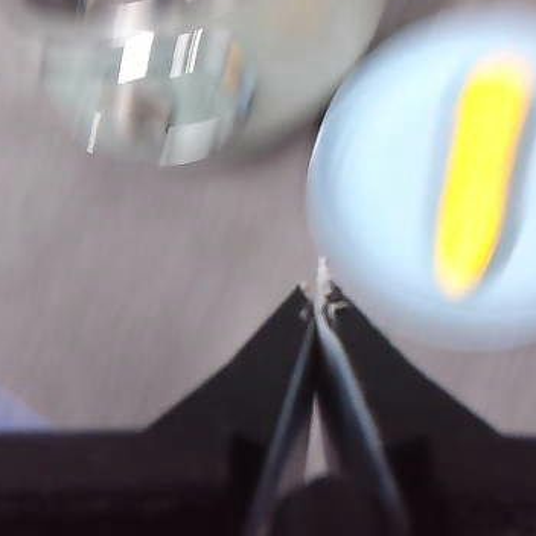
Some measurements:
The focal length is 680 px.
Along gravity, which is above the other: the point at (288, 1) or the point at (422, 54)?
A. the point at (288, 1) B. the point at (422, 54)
A

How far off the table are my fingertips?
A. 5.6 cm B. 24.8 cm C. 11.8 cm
B

